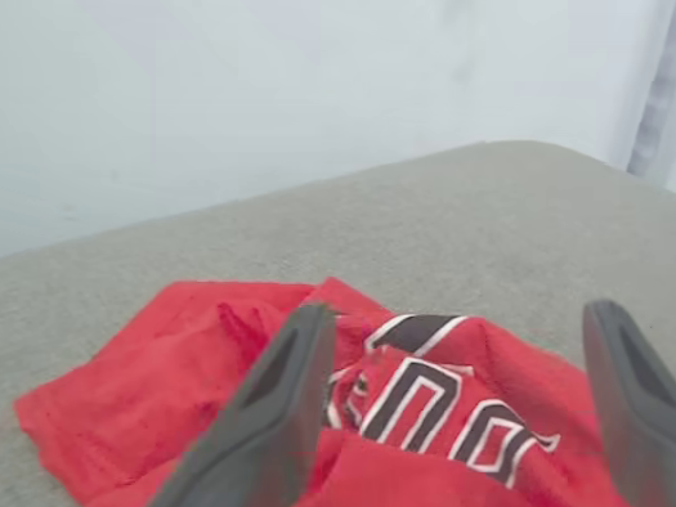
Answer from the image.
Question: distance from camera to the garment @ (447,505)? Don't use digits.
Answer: eighteen centimetres

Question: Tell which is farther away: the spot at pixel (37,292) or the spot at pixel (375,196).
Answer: the spot at pixel (375,196)

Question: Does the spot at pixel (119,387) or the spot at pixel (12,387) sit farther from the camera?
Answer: the spot at pixel (12,387)

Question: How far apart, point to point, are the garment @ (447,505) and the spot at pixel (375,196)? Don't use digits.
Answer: thirty-two centimetres

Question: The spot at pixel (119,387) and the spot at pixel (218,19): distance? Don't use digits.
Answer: forty-one centimetres

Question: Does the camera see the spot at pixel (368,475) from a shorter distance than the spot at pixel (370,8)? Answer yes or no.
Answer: yes

